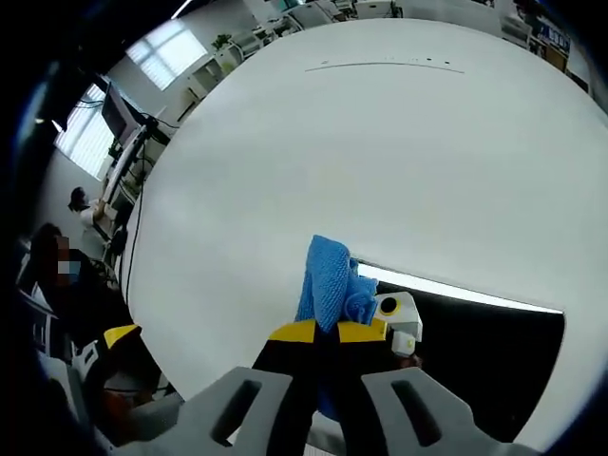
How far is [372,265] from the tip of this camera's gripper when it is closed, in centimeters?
4.5

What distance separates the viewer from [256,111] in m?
0.281

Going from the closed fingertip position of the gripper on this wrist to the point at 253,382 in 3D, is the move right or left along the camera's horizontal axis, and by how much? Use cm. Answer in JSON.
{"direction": "left", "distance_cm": 3.3}

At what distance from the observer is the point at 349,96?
21.6 centimetres

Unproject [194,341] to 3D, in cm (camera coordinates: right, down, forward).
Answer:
(-12.9, 11.8, 16.5)

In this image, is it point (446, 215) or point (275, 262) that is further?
point (275, 262)

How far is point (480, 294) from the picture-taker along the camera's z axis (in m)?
0.099

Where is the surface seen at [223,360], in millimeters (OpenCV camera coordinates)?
(-85, 121, 147)

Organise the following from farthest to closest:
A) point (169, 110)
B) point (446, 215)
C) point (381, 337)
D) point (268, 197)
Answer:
point (169, 110)
point (268, 197)
point (446, 215)
point (381, 337)

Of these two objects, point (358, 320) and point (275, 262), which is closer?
point (358, 320)

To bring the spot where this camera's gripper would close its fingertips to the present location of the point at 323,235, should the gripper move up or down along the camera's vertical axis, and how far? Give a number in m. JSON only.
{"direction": "up", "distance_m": 0.053}

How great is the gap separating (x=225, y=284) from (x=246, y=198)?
9.2 cm

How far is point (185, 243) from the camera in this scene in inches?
8.79

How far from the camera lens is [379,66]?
22.9cm

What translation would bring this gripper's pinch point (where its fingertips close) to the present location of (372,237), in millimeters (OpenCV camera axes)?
(33, -51, 17)

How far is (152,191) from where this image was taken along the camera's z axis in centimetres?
44.0

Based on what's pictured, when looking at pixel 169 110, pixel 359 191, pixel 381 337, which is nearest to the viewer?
pixel 381 337

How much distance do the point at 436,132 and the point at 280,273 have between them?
7.98 inches

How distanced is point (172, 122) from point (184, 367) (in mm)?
4642

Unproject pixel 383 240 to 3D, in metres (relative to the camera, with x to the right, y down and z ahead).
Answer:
(0.051, 0.006, 0.140)

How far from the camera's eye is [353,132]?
0.618ft

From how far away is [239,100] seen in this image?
34.9 cm

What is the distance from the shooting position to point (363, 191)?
16.1 cm

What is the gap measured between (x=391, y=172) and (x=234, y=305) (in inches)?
7.21

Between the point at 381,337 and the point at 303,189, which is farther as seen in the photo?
the point at 303,189

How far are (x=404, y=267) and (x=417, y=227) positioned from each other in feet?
0.105

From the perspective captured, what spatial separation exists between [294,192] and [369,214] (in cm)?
7.2
